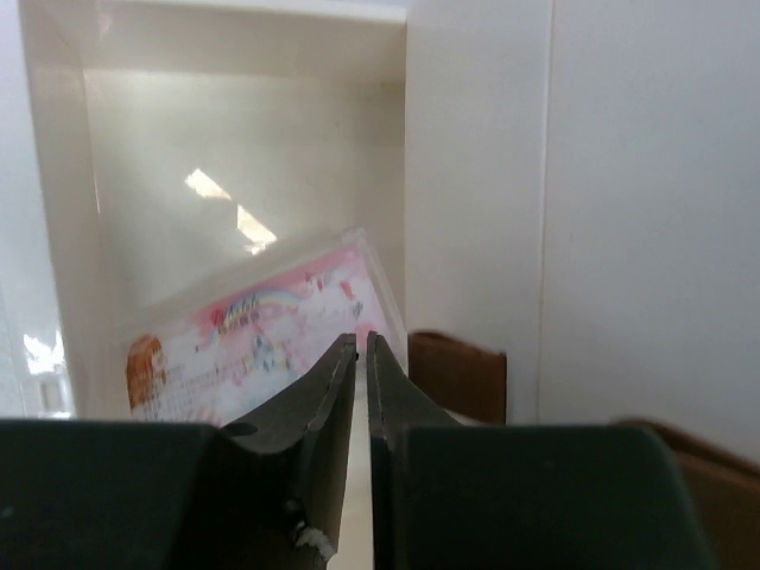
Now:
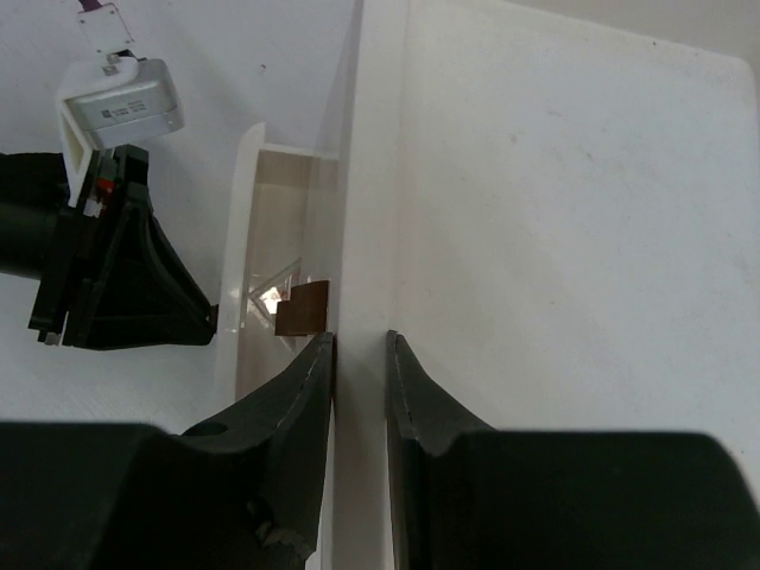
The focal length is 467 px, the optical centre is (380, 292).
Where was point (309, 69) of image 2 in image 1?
out of view
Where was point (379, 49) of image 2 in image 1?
out of view
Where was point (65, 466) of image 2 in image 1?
on the gripper
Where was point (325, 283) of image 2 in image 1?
moved
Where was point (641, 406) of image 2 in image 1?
out of view
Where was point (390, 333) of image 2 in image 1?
moved
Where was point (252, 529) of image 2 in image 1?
on the gripper
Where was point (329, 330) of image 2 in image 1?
moved
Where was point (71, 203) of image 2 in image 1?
out of view
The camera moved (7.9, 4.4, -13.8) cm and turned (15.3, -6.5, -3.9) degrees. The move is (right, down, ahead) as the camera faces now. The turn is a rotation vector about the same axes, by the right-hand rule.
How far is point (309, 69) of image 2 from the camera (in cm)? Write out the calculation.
In image 1: out of view, so can't triangulate
Depth ≈ 40.1 cm
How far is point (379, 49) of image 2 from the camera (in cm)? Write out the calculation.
In image 1: out of view, so can't triangulate
Depth ≈ 14.9 cm
